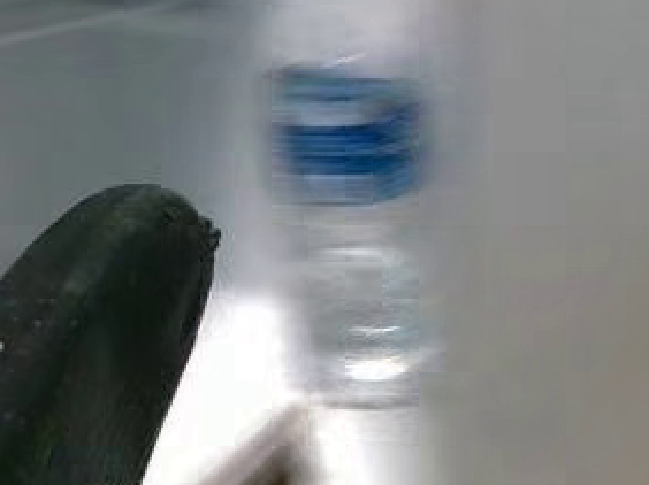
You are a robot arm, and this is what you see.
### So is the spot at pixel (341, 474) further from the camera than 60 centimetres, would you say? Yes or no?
No

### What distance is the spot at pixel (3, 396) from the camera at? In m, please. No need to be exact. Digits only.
0.06

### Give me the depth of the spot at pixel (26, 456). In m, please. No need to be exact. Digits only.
0.06

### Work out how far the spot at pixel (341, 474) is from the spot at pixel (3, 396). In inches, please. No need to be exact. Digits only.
12

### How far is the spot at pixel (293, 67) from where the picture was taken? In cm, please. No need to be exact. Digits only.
30

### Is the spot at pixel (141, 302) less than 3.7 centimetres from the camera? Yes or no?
No

